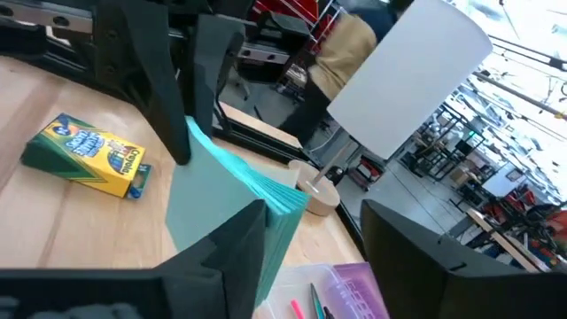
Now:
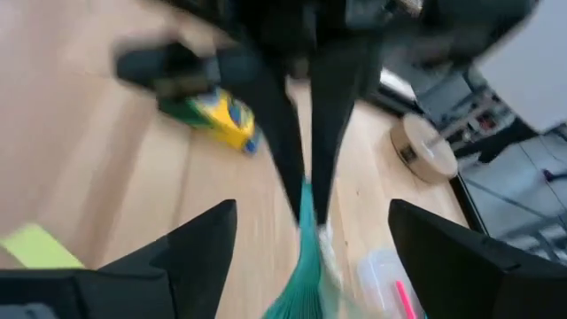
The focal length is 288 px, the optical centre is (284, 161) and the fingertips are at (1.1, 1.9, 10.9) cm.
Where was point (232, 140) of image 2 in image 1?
[113, 188]
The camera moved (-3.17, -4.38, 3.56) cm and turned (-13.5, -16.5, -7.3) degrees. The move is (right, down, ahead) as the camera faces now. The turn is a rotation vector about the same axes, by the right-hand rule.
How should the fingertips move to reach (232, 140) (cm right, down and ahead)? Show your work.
Same point in image 1: (113, 188)
Lens distortion: small
Corrected for the turn = (113, 188) rotated by (13.5, 16.5, 7.3) degrees = (212, 105)
Parallax in y = 105 - 140 = -35 px
Pixels from centre = 105 - 161 = -56 px
Depth = (focal length · move down - pixels from centre · move ahead) / parallax = (288 · (-4.38) - (-56) · 3.56) / (-35) = (-1261.44 - (-199.36)) / (-35) = -1062.08 / (-35) = 30.3 cm
Right of the camera = (x - centre x) · depth / focal length = (232 - 284) · 30.3 / 288 = -5.5 cm
Down from the camera = (y - centre y) · depth / focal length = (140 - 161) · 30.3 / 288 = -2.2 cm
Offset = (right, down, depth) - fingertips = (-5.5, -2.2, 30.3) - (1.1, 1.9, 10.9) = (-6.6, -4.1, 19.4) cm
Would the fingertips close on that exact spot? no
